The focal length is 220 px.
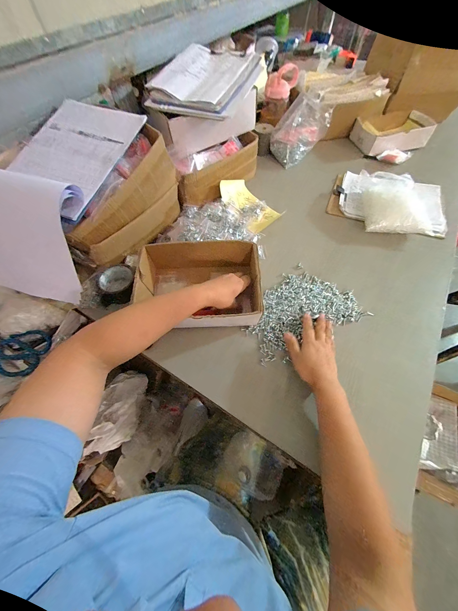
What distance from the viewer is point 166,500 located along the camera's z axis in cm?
27.4

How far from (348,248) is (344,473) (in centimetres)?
52.9

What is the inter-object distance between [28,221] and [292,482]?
2.929 feet

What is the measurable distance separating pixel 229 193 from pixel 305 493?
32.36 inches

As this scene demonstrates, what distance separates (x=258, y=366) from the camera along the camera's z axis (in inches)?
17.97

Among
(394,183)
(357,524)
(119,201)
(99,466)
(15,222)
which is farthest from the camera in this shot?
(99,466)

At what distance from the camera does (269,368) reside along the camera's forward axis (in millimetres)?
450

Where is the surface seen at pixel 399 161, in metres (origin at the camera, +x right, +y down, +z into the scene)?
(0.608, -0.515, 0.783)

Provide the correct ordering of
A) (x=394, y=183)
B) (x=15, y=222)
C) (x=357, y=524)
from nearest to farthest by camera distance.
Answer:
(x=357, y=524)
(x=15, y=222)
(x=394, y=183)

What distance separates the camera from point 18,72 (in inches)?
19.11

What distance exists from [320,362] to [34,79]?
0.886m

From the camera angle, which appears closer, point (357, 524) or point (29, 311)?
point (357, 524)

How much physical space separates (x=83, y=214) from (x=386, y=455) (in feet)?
2.357

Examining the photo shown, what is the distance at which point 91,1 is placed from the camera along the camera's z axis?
1.795 ft

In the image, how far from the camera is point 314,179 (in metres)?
0.796

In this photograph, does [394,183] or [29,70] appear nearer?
[29,70]

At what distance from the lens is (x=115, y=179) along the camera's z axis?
45.7 cm

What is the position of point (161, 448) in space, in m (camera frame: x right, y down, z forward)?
(-0.216, 0.458, 0.701)

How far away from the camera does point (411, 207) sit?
0.597 meters

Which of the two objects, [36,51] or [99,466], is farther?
[99,466]

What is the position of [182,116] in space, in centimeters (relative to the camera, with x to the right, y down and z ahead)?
(-12.6, -51.4, 59.7)

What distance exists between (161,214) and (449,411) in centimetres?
116.2

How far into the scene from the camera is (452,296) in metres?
1.265
